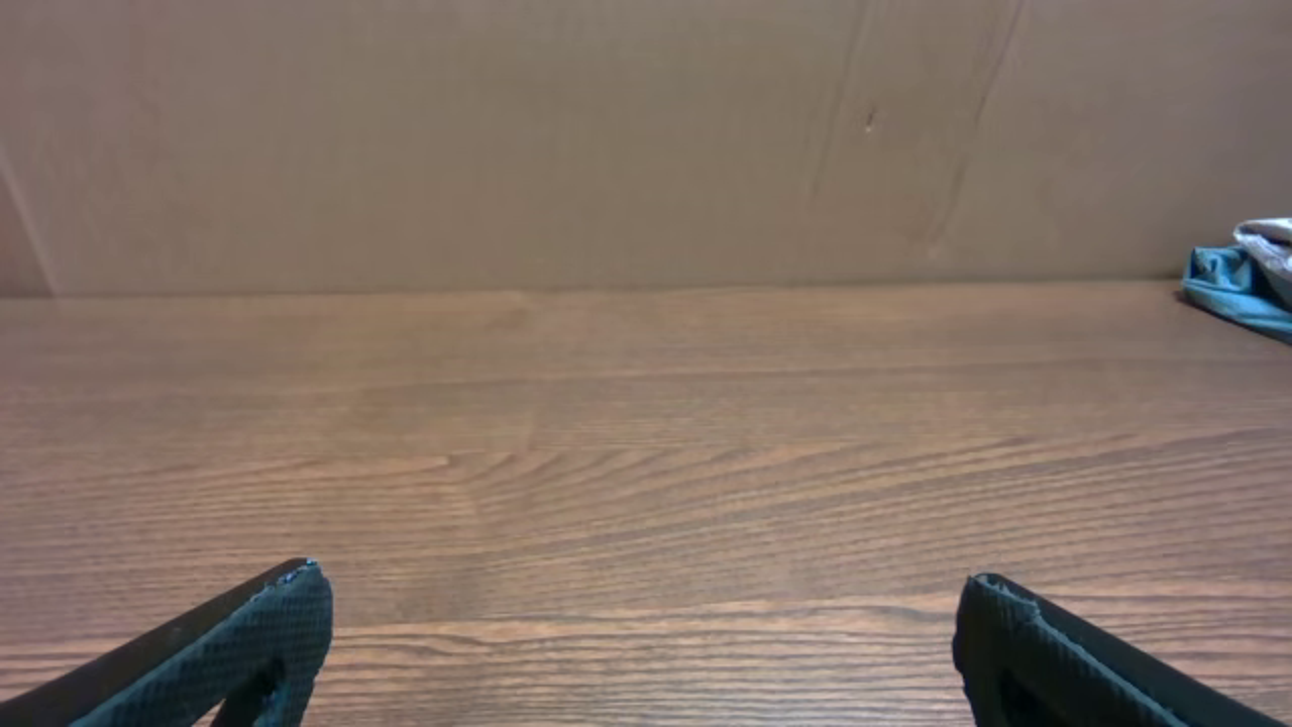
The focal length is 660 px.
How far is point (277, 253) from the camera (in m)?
0.572
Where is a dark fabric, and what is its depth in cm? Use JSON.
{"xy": [1232, 289], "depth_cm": 57.4}
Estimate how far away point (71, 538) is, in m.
0.328
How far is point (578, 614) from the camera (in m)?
0.293
